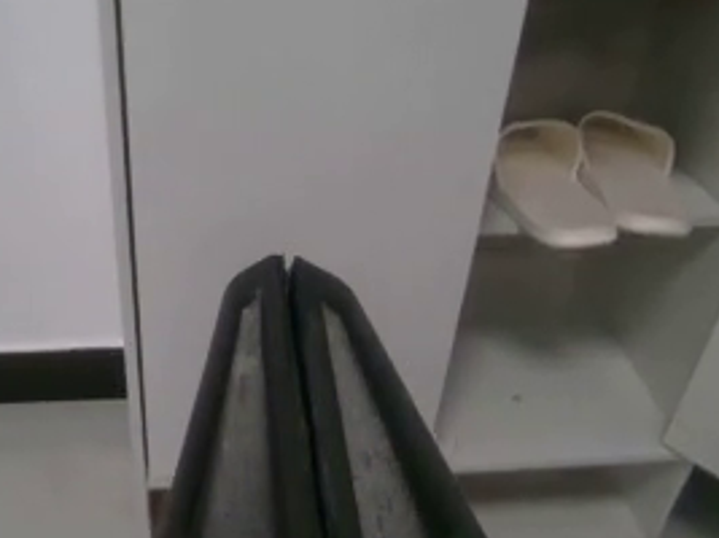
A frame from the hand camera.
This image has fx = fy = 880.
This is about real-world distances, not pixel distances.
Calculate the distance from the point at column 184, row 243 to the point at column 553, row 168.
Answer:
33.6 cm
What is the direct line distance between the point at column 348, row 119 and the point at column 109, row 238?
Answer:
38.8 cm
How far is the point at column 480, row 353 located from the point at column 1, row 229?
Answer:
48.6 cm
Does the point at column 1, row 229 lie beyond 50 cm of the camera?
Answer:
yep
How far into the scene is the point at column 480, row 353, counting from the camera?
Answer:
89.7 cm
Where along the depth axis is the point at column 348, row 119, counting from the camera?
Answer:
55.1 cm
i need the depth for the point at column 39, row 490
Answer:
84.9 cm
